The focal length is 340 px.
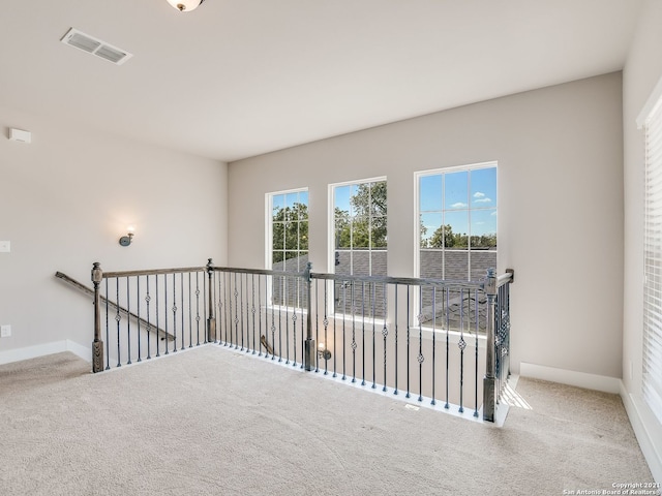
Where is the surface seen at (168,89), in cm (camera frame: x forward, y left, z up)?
(316, 152, 148)

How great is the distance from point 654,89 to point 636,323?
4.97 ft

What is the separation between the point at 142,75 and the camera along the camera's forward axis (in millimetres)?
2912

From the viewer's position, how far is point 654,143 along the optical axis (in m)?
1.98

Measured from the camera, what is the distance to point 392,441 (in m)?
2.04

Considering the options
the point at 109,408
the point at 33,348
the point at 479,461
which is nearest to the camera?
the point at 479,461

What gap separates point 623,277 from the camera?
9.18ft

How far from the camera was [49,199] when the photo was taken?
393 cm

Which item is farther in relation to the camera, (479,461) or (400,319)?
(400,319)

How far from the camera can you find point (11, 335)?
3.69 metres

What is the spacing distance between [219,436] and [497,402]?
1.97 metres

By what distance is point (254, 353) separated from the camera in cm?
367

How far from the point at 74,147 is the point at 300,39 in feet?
11.1

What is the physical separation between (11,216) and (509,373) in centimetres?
541

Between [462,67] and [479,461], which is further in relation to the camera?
[462,67]

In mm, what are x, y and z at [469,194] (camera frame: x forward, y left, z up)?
(3684, -1502, 579)

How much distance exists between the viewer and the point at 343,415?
2357 millimetres

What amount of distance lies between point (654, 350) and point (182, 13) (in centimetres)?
347

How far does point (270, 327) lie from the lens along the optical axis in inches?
219

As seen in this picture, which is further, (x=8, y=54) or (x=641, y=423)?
(x=8, y=54)

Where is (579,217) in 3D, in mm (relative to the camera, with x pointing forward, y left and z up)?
(2971, -2182, 268)

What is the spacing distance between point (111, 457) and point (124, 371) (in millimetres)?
1458

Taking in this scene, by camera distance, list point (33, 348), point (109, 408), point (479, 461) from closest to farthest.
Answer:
point (479, 461) < point (109, 408) < point (33, 348)
